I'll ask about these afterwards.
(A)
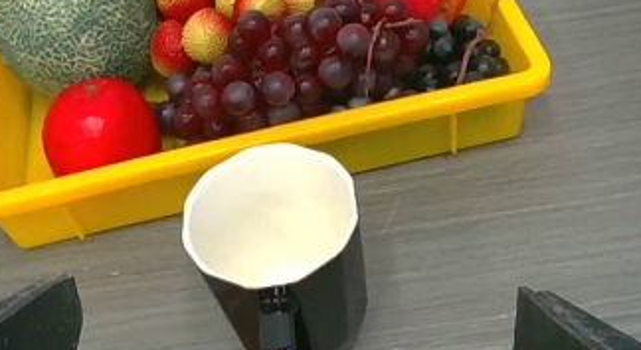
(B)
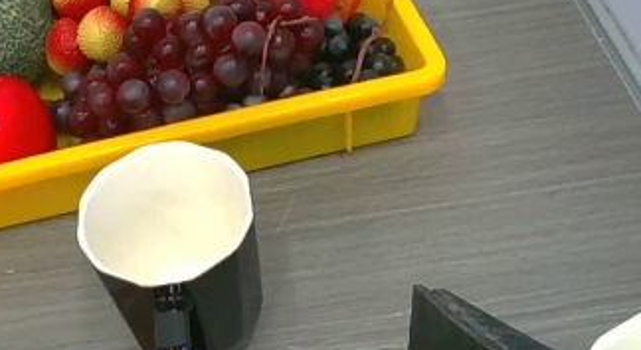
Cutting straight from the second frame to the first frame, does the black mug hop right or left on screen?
right

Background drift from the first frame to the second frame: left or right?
left

